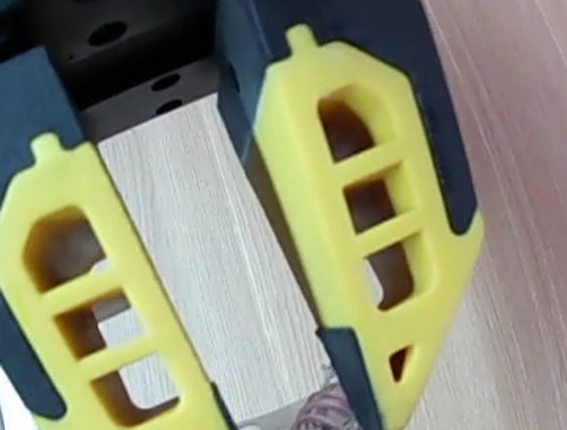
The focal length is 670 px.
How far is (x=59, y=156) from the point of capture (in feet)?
0.306

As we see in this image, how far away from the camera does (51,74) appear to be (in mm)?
94

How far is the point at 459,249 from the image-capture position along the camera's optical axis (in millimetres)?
107

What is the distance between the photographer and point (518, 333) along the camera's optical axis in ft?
1.314

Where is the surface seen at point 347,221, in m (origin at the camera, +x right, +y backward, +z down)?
(0.010, -0.101, 0.001)

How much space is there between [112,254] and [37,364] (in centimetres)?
2.0

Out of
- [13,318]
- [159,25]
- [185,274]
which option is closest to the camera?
[13,318]

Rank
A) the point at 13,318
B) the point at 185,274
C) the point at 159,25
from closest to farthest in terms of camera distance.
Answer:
the point at 13,318, the point at 159,25, the point at 185,274

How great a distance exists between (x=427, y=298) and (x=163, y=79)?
0.072 metres

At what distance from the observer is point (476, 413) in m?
0.388

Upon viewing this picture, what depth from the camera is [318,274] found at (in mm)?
105

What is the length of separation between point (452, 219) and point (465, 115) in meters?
0.351

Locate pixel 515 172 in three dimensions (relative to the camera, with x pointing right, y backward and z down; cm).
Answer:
(15.6, -42.7, -3.1)

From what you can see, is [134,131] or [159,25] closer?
[159,25]

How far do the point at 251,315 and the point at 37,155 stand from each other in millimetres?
319

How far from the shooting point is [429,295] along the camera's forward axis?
0.348 feet

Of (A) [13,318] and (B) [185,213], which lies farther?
(B) [185,213]

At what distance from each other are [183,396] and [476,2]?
0.438 m

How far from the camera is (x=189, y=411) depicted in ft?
0.318

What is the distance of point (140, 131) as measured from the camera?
1.423 ft

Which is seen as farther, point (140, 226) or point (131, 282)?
point (140, 226)

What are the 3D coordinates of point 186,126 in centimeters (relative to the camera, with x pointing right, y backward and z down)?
(-6.3, -43.4, -5.8)

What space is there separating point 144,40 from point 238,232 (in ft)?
0.980
